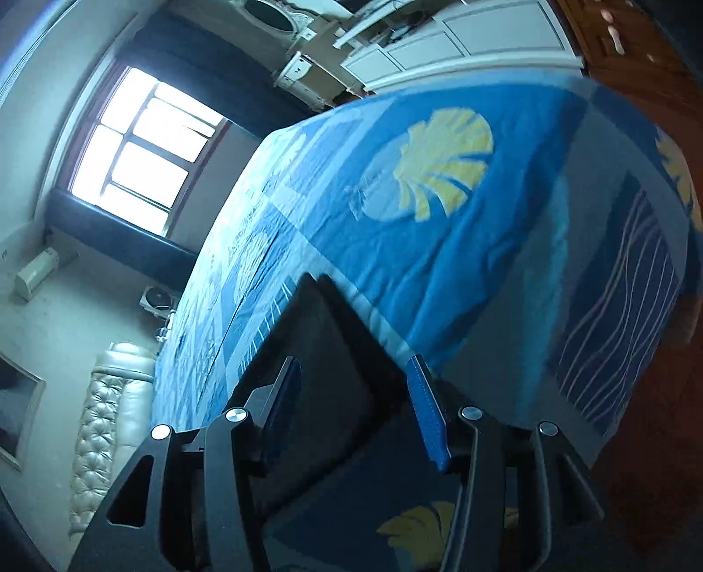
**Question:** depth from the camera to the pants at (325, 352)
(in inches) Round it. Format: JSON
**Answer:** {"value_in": 8}

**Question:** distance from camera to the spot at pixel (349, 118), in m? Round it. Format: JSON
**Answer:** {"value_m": 0.37}

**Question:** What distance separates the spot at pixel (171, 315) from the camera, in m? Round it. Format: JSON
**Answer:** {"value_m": 2.06}

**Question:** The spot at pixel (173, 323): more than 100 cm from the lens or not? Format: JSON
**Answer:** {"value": true}

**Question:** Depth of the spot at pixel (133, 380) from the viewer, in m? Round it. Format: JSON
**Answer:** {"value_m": 1.36}

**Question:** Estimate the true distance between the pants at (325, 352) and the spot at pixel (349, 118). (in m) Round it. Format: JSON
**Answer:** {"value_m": 0.38}

